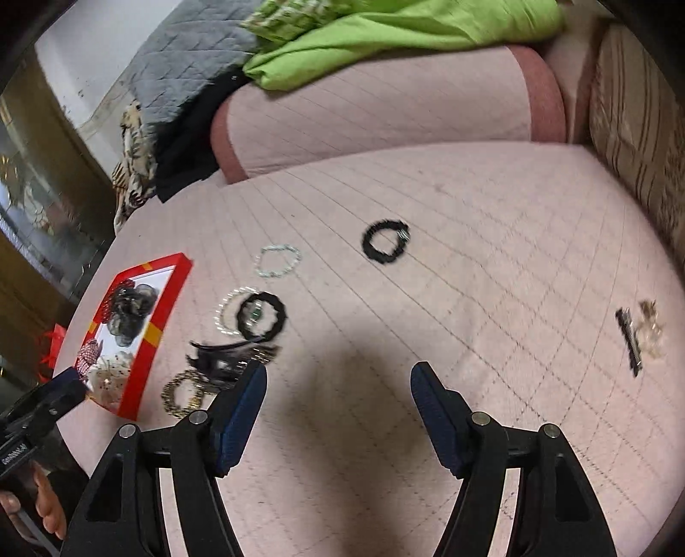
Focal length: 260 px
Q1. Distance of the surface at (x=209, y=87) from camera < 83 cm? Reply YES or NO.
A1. YES

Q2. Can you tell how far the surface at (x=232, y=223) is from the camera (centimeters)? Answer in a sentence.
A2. Looking through the camera, the surface at (x=232, y=223) is about 41.5 cm away.

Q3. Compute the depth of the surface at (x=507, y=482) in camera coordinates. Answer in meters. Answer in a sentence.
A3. Measured from the camera, the surface at (x=507, y=482) is 0.120 m away.

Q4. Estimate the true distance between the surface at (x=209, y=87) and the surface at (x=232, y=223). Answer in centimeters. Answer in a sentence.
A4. The vector from the surface at (x=209, y=87) to the surface at (x=232, y=223) has a length of 45.5 cm.

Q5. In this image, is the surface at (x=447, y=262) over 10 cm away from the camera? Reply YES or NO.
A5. YES

